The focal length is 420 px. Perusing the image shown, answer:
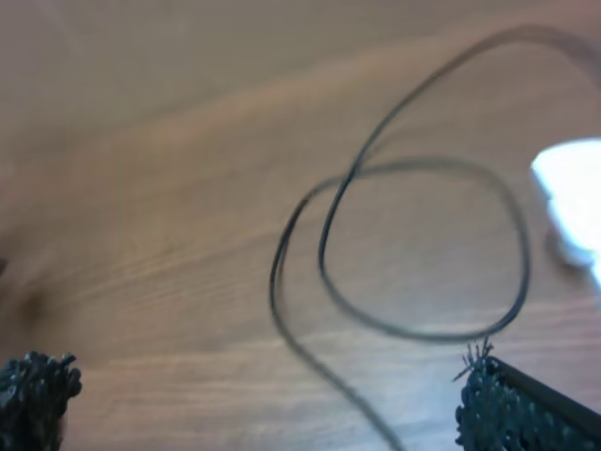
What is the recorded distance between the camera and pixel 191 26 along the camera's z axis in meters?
0.519

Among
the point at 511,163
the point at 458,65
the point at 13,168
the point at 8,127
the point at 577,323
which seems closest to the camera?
the point at 577,323

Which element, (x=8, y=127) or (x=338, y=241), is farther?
(x=8, y=127)

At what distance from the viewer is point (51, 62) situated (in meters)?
0.544

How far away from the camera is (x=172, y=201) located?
50.3cm

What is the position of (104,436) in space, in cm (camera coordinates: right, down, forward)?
(-17.5, 18.9, 35.8)

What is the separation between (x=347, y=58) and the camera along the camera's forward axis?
56.0cm

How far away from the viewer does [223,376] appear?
1.178 feet

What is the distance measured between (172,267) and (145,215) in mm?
99

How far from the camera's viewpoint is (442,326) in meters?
0.332

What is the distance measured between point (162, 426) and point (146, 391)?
0.037 meters

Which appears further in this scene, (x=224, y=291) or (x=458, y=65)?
(x=458, y=65)

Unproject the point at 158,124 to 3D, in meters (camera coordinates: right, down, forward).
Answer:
(-0.214, -0.151, 0.609)

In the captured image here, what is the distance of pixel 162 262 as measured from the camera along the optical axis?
0.453 metres

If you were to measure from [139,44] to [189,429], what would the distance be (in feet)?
1.540

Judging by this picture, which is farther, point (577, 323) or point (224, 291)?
point (224, 291)

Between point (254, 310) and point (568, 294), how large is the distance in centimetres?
25.1

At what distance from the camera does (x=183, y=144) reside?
564mm

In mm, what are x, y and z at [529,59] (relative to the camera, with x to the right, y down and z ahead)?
(246, -179, 464)

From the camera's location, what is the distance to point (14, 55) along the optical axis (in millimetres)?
533

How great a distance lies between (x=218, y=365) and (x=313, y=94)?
35.4 centimetres

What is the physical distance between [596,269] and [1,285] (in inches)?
24.99

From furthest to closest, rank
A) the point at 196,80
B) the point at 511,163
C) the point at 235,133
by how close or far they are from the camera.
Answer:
the point at 196,80 > the point at 235,133 > the point at 511,163
